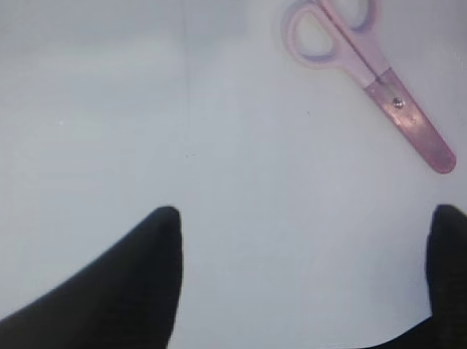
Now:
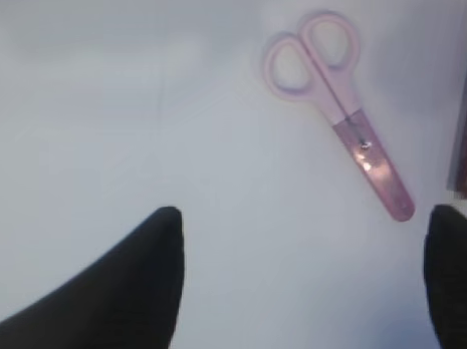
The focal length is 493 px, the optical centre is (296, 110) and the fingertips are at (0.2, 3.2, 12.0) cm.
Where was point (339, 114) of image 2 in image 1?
[368, 76]
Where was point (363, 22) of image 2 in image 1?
out of view
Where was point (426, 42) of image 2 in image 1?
out of view
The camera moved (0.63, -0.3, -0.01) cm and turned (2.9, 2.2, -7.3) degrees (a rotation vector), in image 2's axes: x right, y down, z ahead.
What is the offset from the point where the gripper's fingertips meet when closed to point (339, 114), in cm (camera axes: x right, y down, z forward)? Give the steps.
Same point in image 1: (368, 76)
Lens distortion: small
With the camera's turn undone = (368, 76) rotated by (-2.9, -2.2, 7.3) degrees = (351, 109)
Parallax in x = 351 - 339 = 12 px
Pixels from centre = 351 - 296 = 55 px
Depth = (focal length * move right - pixels from centre * move ahead) / parallax = (493 * 0.63 - 55 * (-0.01)) / 12 = (310.59 - (-0.55)) / 12 = 311.14 / 12 = 25.9 cm
Right of the camera = (x - centre x) * depth / focal length = (339 - 296) * 25.9 / 493 = 2.3 cm
Down from the camera = (y - centre y) * depth / focal length = (114 - 110) * 25.9 / 493 = 0.2 cm
Offset = (right, down, depth) - fingertips = (2.3, 0.2, 25.9) - (0.2, 3.2, 12.0) = (2.1, -3.0, 13.9) cm
Between the fingers? no
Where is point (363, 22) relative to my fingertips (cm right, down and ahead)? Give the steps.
Same point in image 1: out of view, so can't triangulate
Estimated depth ~ 25.9 cm
Right of the camera = (x - centre x) * depth / focal length = (363 - 296) * 25.9 / 493 = 3.5 cm
Down from the camera = (y - centre y) * depth / focal length = (22 - 110) * 25.9 / 493 = -4.6 cm
Offset = (right, down, depth) - fingertips = (3.5, -4.6, 25.9) - (0.2, 3.2, 12.0) = (3.3, -7.8, 13.9) cm
Between the fingers? no
